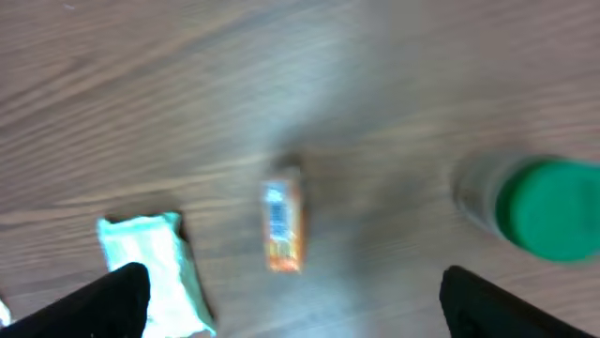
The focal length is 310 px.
**Question:** so is the green-lidded jar left of the tool tip or what
Reply YES or NO.
**Answer:** NO

**Question:** Along the viewing direction, how far away is the green-lidded jar?
**Answer:** approx. 185 millimetres

